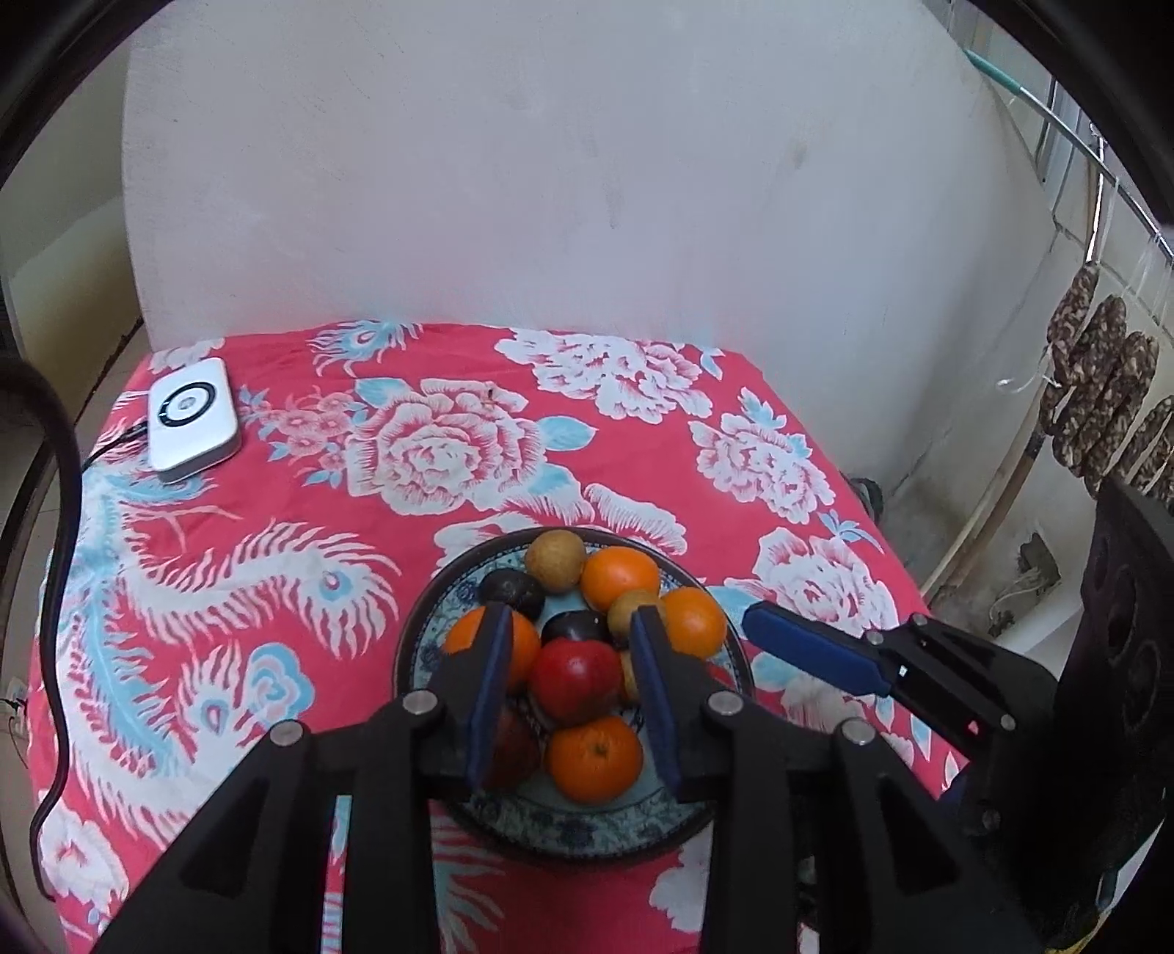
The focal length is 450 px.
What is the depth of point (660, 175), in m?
0.267
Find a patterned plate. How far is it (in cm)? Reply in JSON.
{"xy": [532, 820], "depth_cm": 12.9}
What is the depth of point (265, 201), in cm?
19.4
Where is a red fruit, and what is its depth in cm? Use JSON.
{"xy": [577, 680], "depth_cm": 13.2}
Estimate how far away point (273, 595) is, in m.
0.162
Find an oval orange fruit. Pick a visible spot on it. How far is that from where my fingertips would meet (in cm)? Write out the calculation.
Where the fingertips would meet: at (566, 619), depth ≈ 13.1 cm
Oval orange fruit: at (613, 571), depth ≈ 18.1 cm
Forward = object depth - fingertip depth = 18.1 - 13.1 = 5.0 cm
Right of the fingertips ≈ 1.9 cm
Down from the fingertips ≈ -0.7 cm
Straight-line distance = √(forward² + right² + down²) = √(5.0² + 1.9² + (-0.7)²) = 5.4 cm
